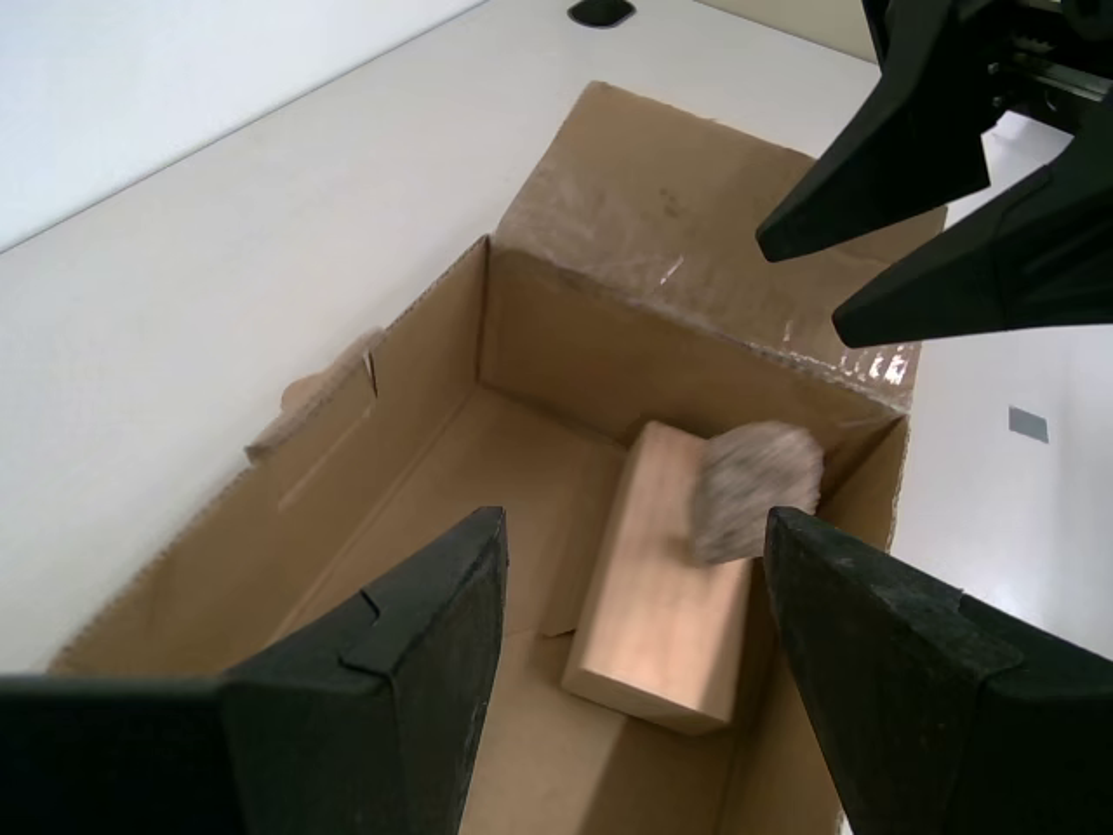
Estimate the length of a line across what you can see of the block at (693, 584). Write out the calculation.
Actual size ≈ 6.4 cm
Endpoints: (599, 557), (746, 599)
Size in pixels = sqrt((746 - 599)^2 + (599 - 557)^2) = 153 px
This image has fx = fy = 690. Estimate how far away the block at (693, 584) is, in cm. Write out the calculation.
Depth = focal length * actual size / size in pixels = 690 * 6.4 / 153 = 28.9 cm
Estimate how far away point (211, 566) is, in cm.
23.0
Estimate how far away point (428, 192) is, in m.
0.506
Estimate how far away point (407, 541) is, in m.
0.324
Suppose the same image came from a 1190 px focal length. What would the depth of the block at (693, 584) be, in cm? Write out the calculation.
Depth = focal length * actual size / size in pixels = 1190 * 6.4 / 153 = 49.8 cm
